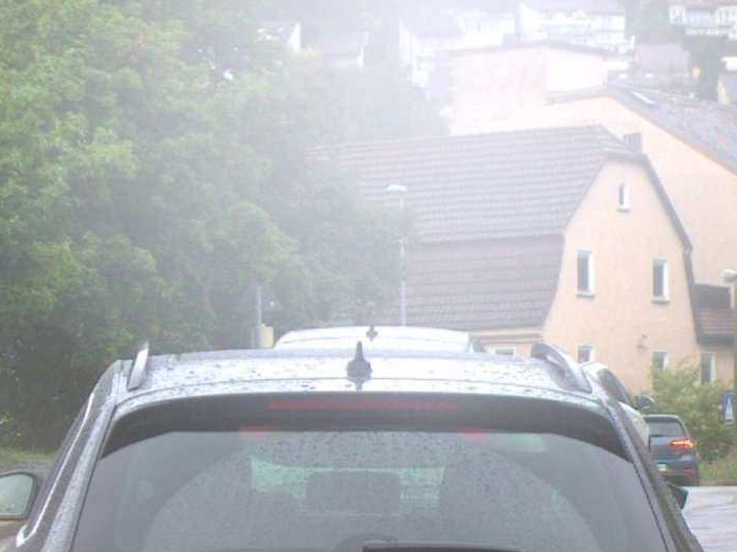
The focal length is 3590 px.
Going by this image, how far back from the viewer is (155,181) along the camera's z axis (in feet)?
184

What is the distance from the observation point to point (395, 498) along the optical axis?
677 centimetres

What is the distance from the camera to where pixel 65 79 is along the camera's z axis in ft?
176

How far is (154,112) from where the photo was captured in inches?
2161

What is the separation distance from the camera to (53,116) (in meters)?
47.8

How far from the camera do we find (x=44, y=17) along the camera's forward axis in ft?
186
